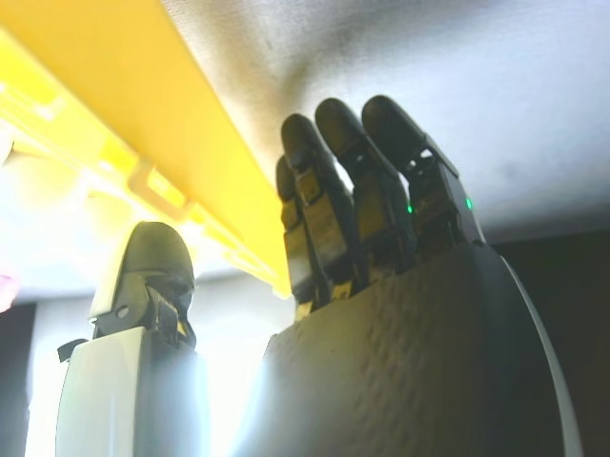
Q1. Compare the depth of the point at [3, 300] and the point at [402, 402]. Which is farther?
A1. point at [3, 300]

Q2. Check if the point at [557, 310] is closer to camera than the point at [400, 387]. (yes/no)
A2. no

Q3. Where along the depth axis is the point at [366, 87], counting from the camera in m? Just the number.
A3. 0.149

